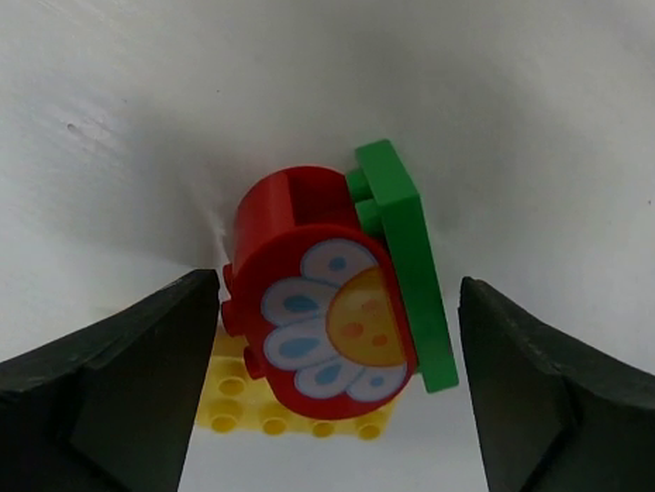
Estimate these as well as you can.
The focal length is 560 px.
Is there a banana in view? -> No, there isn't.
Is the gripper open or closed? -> The gripper is open, with its two dark fingers spread apart.
How far is the spot at x=261, y=484 from where the picture was taken? -> 0.217 m or so.
Of the green brick @ x=400, y=254 and the spot at x=10, y=415, which is a longer way from the camera? -> I'd go with the green brick @ x=400, y=254.
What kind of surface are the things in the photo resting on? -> They are on a plain, pale whitish-grey surface.
